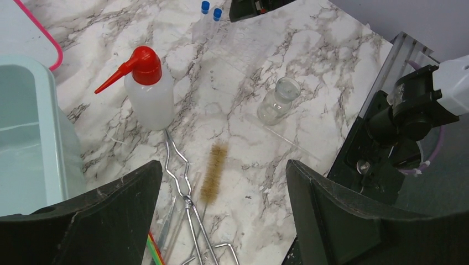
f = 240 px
Question: Which way do you shift the gripper sideways to widen the gap between it and the white squeeze bottle at column 149, row 85? Format: JSON
Answer: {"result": "right"}

Question: Quick check: is the end effector to the left of the red nozzle at column 142, row 64? Format: JSON
Answer: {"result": false}

Question: If the gripper were moved 26 centimetres forward, would its fingertips pass beyond the white squeeze bottle at column 149, row 85? Format: JSON
Answer: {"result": true}

